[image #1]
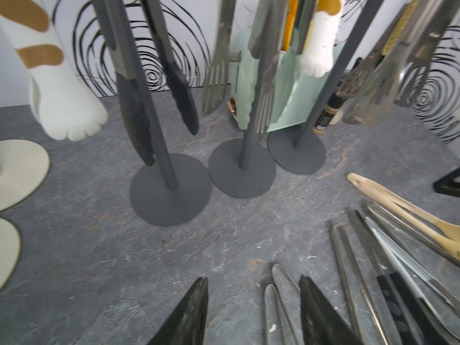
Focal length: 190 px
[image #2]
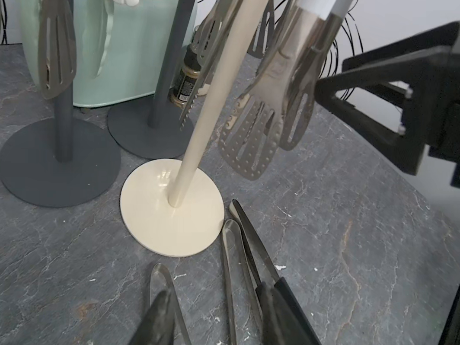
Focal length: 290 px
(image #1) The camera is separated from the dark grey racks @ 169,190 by 35.0 cm.
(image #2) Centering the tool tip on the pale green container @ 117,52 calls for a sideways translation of 13.6 cm to the left.
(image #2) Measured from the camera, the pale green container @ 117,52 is 40.3 cm away.
